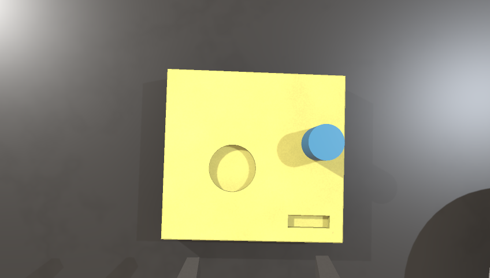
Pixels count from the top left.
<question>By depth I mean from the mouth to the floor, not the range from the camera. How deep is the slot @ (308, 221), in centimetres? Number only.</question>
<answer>0.5</answer>
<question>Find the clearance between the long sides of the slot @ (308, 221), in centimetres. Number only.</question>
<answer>0.7</answer>
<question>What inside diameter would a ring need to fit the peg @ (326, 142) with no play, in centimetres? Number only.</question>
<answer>2.0</answer>
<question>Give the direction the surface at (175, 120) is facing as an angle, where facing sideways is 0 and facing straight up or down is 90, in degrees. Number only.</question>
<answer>90</answer>
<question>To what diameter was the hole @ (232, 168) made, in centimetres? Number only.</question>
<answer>2.7</answer>
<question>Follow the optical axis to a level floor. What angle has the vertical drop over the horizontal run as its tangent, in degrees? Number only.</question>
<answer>86</answer>
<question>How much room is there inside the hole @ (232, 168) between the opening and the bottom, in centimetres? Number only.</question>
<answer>0.6</answer>
